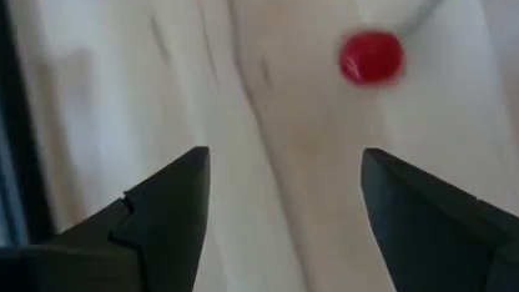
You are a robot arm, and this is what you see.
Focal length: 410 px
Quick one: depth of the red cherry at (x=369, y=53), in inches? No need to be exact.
6 in
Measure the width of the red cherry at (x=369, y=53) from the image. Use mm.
24 mm
